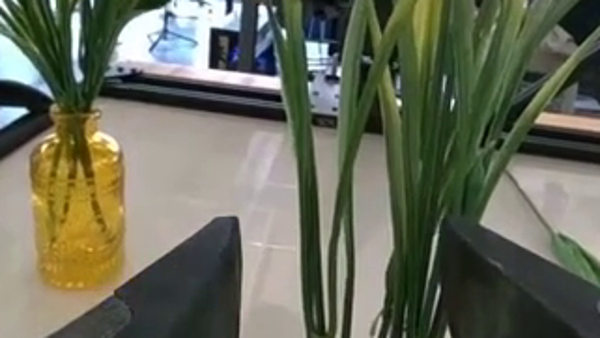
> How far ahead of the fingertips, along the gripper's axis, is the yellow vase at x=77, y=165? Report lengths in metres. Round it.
About 0.28 metres
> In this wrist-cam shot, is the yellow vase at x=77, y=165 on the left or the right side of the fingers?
Left
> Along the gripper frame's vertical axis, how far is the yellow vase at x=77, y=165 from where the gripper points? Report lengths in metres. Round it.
0.10 metres down
